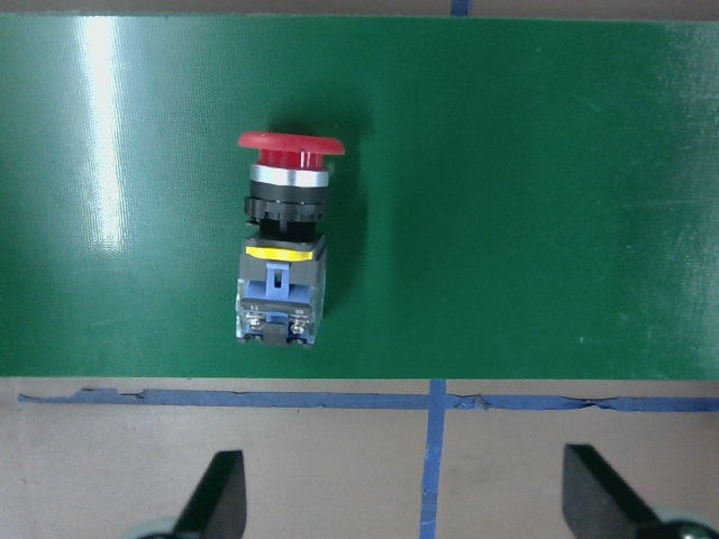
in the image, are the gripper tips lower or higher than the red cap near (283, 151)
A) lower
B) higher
A) lower

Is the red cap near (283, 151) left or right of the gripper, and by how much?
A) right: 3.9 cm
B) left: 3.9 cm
B) left: 3.9 cm

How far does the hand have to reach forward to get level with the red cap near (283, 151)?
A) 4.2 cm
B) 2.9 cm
B) 2.9 cm

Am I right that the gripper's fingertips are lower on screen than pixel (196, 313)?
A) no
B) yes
B) yes

